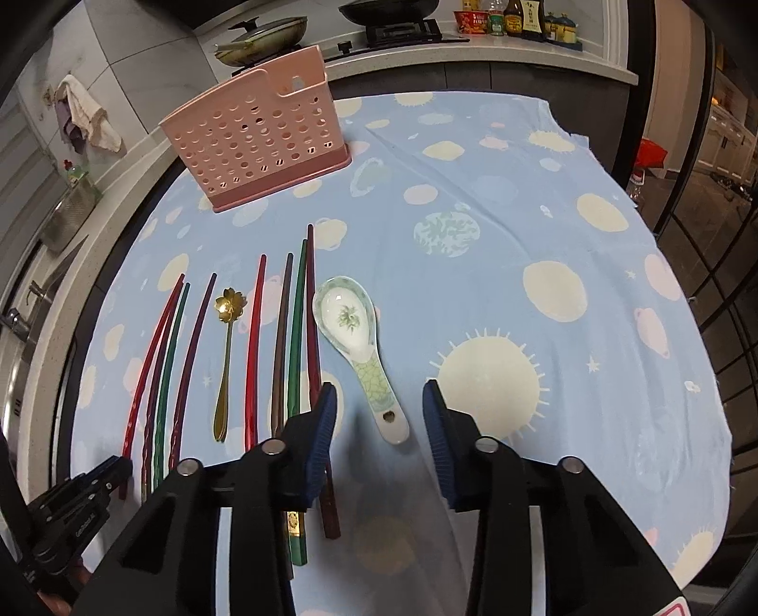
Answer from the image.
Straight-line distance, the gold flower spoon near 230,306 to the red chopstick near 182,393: 8 cm.
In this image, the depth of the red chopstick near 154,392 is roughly 19 cm.
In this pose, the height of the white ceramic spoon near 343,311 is 2 cm.
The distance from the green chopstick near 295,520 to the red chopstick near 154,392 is 17 cm.
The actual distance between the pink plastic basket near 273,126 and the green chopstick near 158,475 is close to 33 cm.
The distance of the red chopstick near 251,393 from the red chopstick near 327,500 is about 9 cm.
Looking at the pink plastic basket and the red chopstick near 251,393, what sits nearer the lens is the red chopstick.
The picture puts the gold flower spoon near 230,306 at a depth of 21 cm.
